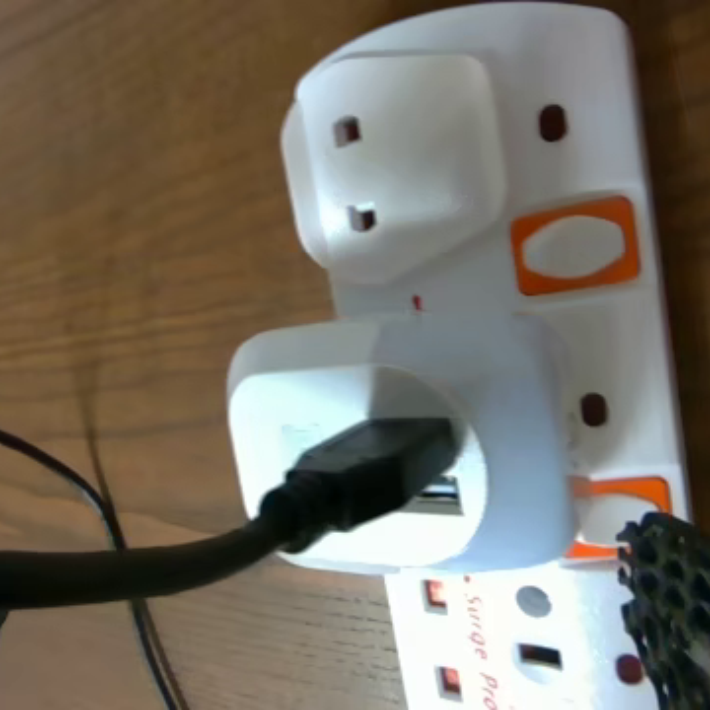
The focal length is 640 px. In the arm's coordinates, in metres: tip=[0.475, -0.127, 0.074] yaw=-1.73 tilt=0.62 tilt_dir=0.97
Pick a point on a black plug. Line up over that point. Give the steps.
Black plug: at (357, 476)
Spot straight below the gripper: (360, 524)
Offset right in the picture ≈ 0.014 m
Offset up in the picture ≈ 0.020 m
Picture right, in the arm's axes = (cos(yaw), sin(yaw)) = (cos(-1.73), sin(-1.73)) = (-0.159, -0.987)
Picture up, in the arm's axes = (-sin(yaw), cos(yaw)) = (0.987, -0.159)
Move = offset right × picture right + offset up × picture up = 0.014 × (-0.159, -0.987) + 0.020 × (0.987, -0.159) = (0.018, -0.017) m
Target = tip + move = (0.475, -0.127) + (0.018, -0.017) = (0.493, -0.144) m
Distance to move = √(0.018² + (-0.017)²) = 0.025 m
Lined up already (within 0.02 m)? 0.025 ≥ 0.02, so no
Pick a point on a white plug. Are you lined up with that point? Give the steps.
White plug: at (393, 127)
Spot straight below the gripper: (360, 524)
Offset right in the picture ≈ -0.008 m, ignoring height (the point only appears right of the landing spot because of the viewpoint)
Offset up in the picture ≈ 0.073 m
Picture right, in the arm's axes = (cos(yaw), sin(yaw)) = (cos(-1.73), sin(-1.73)) = (-0.159, -0.987)
Picture up, in the arm's axes = (-sin(yaw), cos(yaw)) = (0.987, -0.159)
Move = offset right × picture right + offset up × picture up = -0.008 × (-0.159, -0.987) + 0.073 × (0.987, -0.159) = (0.073, -0.004) m
Target = tip + move = (0.475, -0.127) + (0.073, -0.004) = (0.548, -0.131) m
Distance to move = √(0.073² + (-0.004)²) = 0.073 m
Lined up (within 0.02 m)? 0.073 ≥ 0.02, so no
